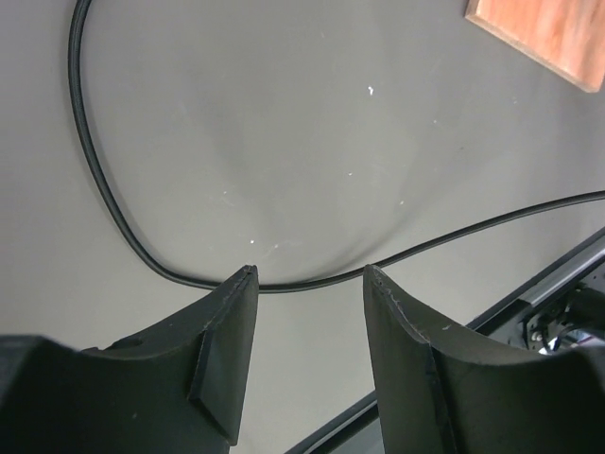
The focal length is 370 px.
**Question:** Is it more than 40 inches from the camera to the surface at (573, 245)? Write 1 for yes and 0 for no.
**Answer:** 0

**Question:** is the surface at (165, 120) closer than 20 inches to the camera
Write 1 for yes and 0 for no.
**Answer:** 1

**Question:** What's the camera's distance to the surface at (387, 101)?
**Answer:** 12.1 inches

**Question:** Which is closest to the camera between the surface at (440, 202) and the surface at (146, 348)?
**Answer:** The surface at (146, 348)

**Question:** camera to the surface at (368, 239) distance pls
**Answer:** 13.4 inches

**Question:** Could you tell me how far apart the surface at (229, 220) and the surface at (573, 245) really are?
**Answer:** 18.8 inches

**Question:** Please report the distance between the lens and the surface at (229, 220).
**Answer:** 10.9 inches

